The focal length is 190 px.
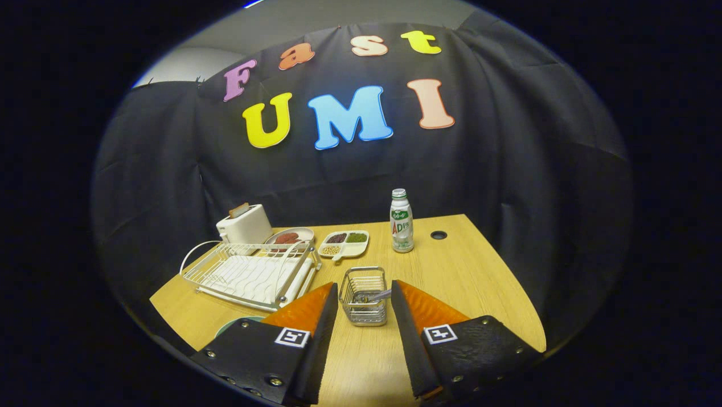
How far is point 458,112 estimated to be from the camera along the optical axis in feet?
2.159

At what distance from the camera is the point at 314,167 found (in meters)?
0.823

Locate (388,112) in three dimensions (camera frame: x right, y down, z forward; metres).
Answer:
(0.116, -0.450, 0.710)

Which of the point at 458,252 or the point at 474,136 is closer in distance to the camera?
the point at 458,252

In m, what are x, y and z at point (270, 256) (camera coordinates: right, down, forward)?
(-0.312, 0.204, 0.566)

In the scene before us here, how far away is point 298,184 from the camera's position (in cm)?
85.6

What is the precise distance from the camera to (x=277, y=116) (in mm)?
757

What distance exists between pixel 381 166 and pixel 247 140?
28.29 inches

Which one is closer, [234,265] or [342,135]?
[234,265]

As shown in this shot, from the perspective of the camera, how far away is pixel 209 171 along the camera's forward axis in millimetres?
833

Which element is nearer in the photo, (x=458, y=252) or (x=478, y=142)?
(x=458, y=252)

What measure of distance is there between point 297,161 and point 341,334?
79.6 cm

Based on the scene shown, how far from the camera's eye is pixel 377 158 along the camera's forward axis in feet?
2.561

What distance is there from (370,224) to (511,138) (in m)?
0.759

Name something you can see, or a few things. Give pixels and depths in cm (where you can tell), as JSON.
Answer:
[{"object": "drink bottle", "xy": [401, 222], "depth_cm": 48.2}, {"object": "white toaster", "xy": [244, 224], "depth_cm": 58.5}, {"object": "white wire dish rack", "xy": [251, 273]}, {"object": "greenish plate", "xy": [226, 326]}, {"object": "wooden table", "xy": [462, 272], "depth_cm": 36.9}, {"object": "small wire basket", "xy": [364, 296]}]

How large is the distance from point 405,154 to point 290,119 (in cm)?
56.8

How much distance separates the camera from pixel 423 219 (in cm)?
74.0

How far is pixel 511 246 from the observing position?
2.055 ft
